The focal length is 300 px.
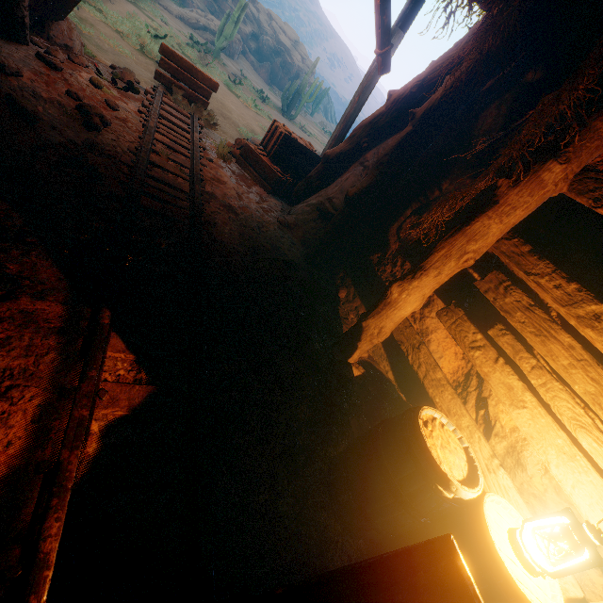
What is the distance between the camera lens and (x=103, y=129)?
3.90 metres

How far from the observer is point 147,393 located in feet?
6.84

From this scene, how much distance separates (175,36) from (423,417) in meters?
19.0

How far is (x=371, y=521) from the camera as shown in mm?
2090

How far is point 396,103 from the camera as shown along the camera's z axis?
4.63 metres

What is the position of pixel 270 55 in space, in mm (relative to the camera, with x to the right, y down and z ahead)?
(-2799, -22524, 27562)

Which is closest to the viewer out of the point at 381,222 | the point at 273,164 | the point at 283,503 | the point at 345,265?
the point at 283,503

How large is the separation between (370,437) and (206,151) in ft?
18.9

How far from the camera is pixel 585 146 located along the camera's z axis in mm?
2381

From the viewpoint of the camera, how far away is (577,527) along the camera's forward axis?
1.66m

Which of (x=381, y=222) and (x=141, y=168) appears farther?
(x=381, y=222)

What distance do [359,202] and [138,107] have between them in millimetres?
4191

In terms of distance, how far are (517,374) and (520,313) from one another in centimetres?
62

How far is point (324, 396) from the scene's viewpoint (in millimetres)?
3016

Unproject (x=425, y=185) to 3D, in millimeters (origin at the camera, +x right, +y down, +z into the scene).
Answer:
(1719, -1615, 4184)

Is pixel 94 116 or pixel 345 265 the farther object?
pixel 345 265

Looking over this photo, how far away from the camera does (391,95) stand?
468 cm

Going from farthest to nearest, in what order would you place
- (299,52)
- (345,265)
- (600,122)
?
1. (299,52)
2. (345,265)
3. (600,122)

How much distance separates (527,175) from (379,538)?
3159 mm

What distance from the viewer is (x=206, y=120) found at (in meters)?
6.45

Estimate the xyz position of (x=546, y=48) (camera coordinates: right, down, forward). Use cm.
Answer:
(251, -259, 308)

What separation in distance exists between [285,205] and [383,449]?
5185 millimetres

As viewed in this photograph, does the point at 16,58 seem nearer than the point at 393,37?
Yes
